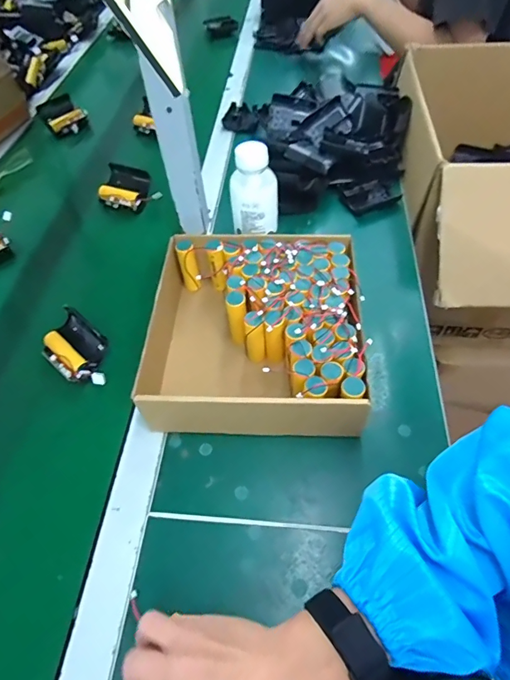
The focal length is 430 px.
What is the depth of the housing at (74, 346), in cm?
51.1
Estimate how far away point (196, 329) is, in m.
0.461
